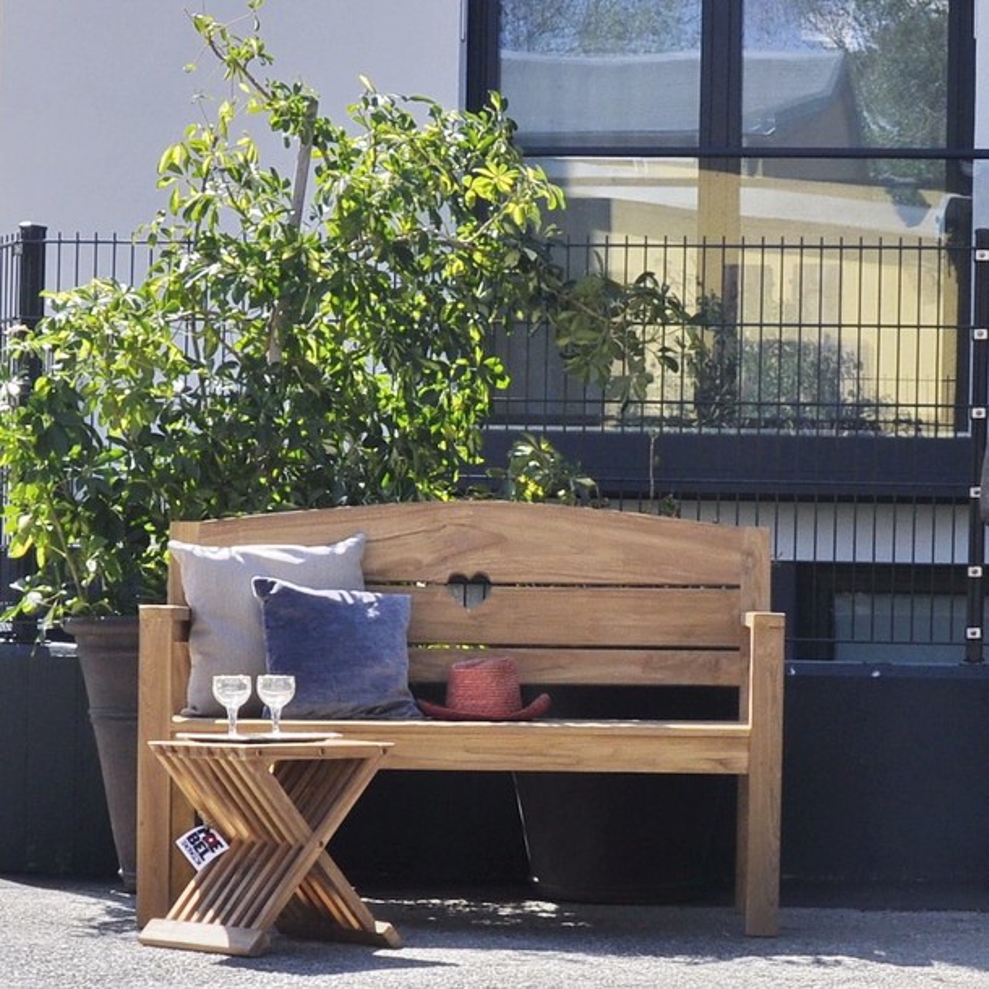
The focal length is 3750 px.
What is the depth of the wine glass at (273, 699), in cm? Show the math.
Edge pixels: (275, 674), (275, 733)
Real size: about 14.3 cm
Size in pixels = 733 - 674 = 59 px
Depth = focal length * real size / size in pixels = 3750 * 14.3 / 59 = 908.9 cm
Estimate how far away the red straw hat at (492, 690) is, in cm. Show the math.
Edge pixels: (418, 700), (551, 700)
Real size: about 35.4 cm
Size in pixels = 551 - 418 = 133 px
Depth = focal length * real size / size in pixels = 3750 * 35.4 / 133 = 998.1 cm
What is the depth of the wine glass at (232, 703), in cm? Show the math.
Edge pixels: (232, 674), (232, 736)
Real size: about 14.9 cm
Size in pixels = 736 - 674 = 62 px
Depth = focal length * real size / size in pixels = 3750 * 14.9 / 62 = 901.2 cm
